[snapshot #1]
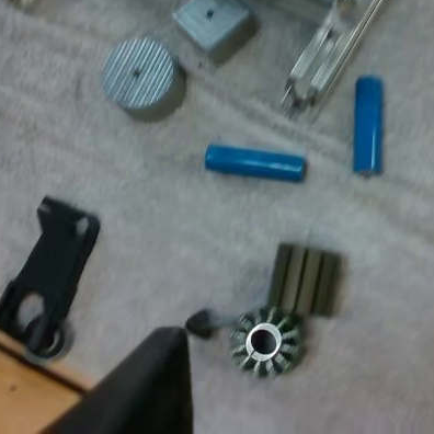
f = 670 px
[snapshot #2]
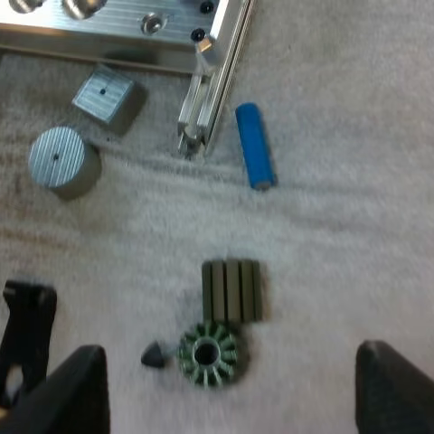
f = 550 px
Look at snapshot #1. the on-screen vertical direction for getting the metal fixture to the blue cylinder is up
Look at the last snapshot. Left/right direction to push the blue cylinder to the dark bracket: left.
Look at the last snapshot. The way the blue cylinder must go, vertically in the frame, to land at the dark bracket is down.
